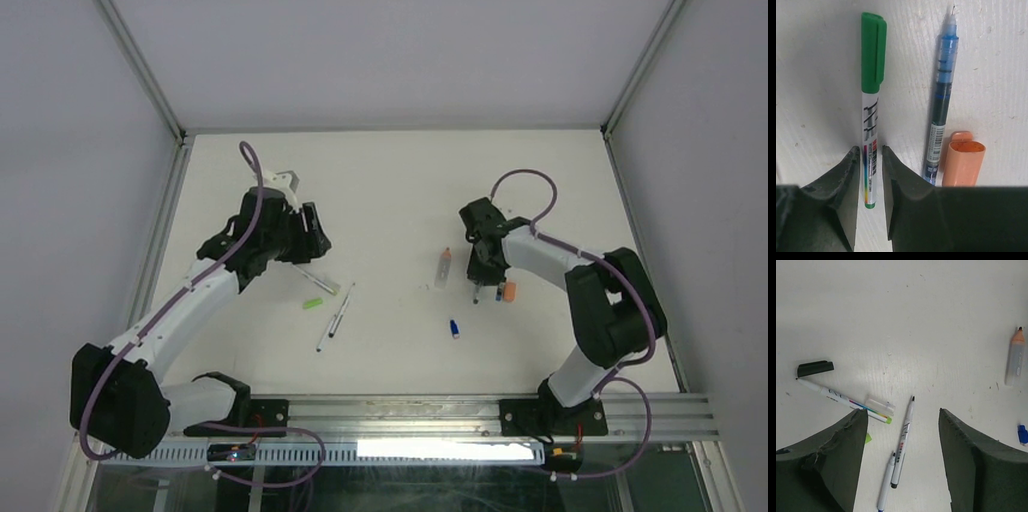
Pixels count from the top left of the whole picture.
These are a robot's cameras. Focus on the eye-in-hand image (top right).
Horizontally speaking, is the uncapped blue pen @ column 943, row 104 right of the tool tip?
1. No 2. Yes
2.
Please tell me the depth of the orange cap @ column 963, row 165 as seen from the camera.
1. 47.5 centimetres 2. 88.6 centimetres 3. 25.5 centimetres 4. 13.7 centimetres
4.
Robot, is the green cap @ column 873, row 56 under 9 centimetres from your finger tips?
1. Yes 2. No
1.
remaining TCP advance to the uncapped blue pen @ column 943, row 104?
0.9 centimetres
